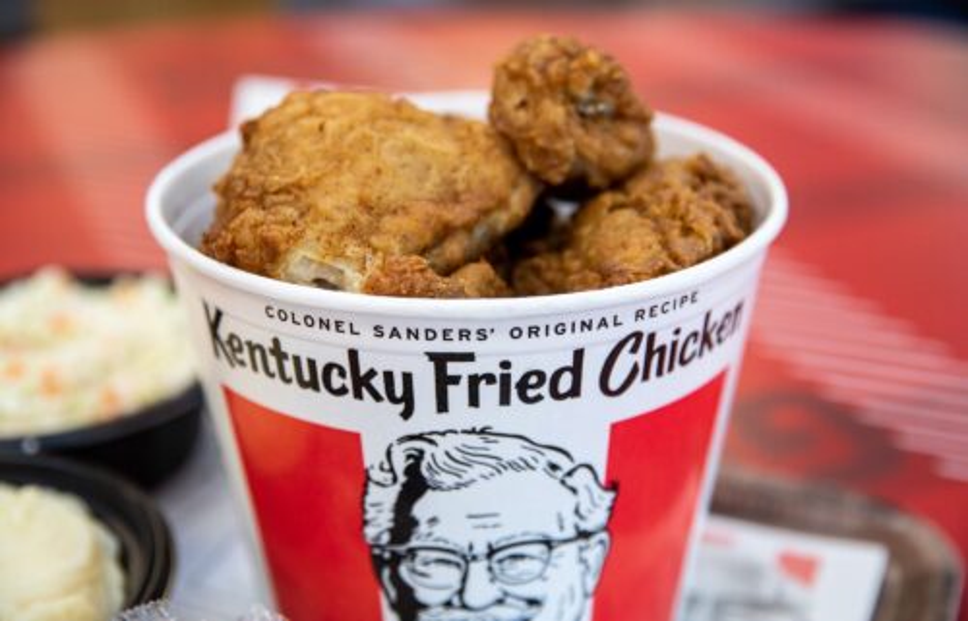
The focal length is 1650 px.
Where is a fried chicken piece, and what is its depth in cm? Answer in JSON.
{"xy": [364, 192], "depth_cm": 48.3}
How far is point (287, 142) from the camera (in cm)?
50.2
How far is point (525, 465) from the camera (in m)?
0.483
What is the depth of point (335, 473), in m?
0.495
